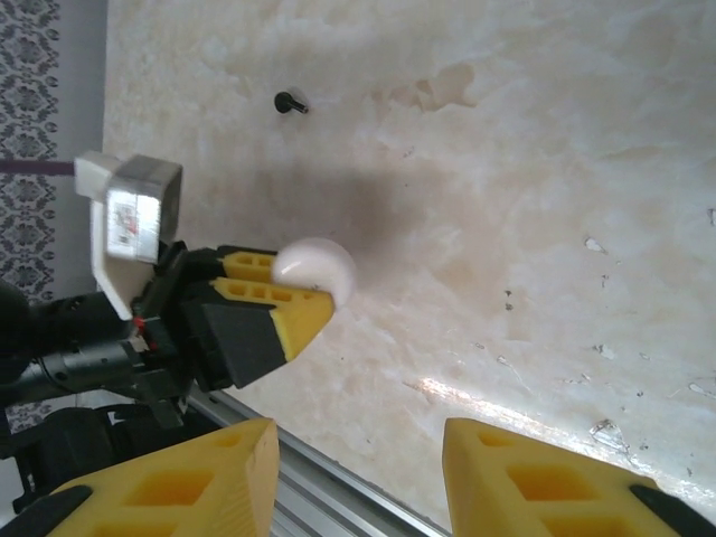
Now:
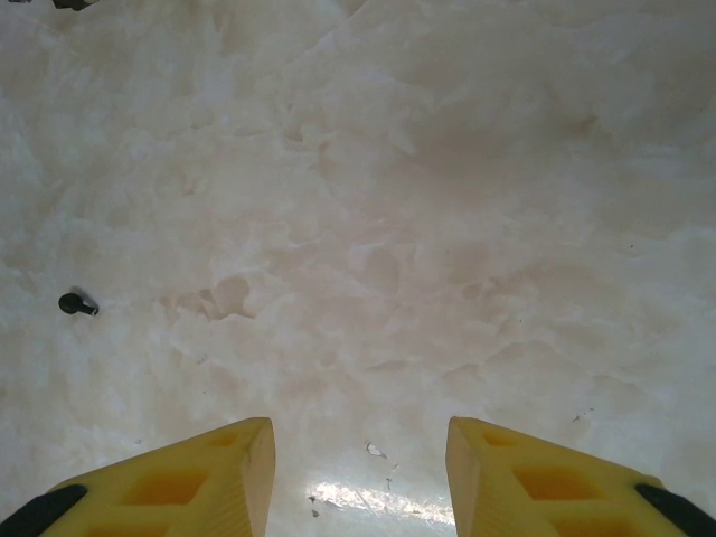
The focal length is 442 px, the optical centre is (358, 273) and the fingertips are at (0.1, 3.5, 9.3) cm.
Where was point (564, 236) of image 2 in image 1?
out of view
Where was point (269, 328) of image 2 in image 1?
[489, 117]
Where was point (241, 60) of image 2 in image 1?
out of view
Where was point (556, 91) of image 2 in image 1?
out of view
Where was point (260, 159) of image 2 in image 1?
out of view
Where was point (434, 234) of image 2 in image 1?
out of view
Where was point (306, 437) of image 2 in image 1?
[513, 231]
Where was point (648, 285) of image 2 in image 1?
out of view
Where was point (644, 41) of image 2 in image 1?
out of view
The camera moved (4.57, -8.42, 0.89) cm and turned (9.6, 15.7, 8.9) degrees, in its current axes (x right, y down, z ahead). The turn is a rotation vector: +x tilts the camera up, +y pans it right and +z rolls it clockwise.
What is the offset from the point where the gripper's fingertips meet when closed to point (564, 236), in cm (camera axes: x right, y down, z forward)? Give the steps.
Same point in image 1: out of view, so can't triangulate
Estimated depth ~ 20.4 cm
Right of the camera = (x - centre x) * depth / focal length = (564 - 358) * 20.4 / 442 = 9.5 cm
Down from the camera = (y - centre y) * depth / focal length = (236 - 273) * 20.4 / 442 = -1.7 cm
Offset = (right, down, depth) - fingertips = (9.5, -1.7, 20.4) - (0.1, 3.5, 9.3) = (9.4, -5.2, 11.1) cm
Between the fingers? no
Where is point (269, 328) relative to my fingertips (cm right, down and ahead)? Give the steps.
Same point in image 1: (489, 117)
Lens distortion: small
Without the rotation = (489, 117) rotated by (-9.6, -15.7, -8.9) degrees = (344, 193)
Parallax in y = 193 - 328 = -135 px
Pixels from centre = 193 - 273 = -80 px
Depth = (focal length * move down - pixels from centre * move ahead) / parallax = (442 * (-8.42) - (-80) * 0.89) / (-135) = (-3721.64 - (-71.2)) / (-135) = -3650.44 / (-135) = 27.0 cm
Right of the camera = (x - centre x) * depth / focal length = (269 - 358) * 27.0 / 442 = -5.4 cm
Down from the camera = (y - centre y) * depth / focal length = (328 - 273) * 27.0 / 442 = 3.4 cm
Offset = (right, down, depth) - fingertips = (-5.4, 3.4, 27.0) - (0.1, 3.5, 9.3) = (-5.5, -0.1, 17.7) cm
Between the fingers? no
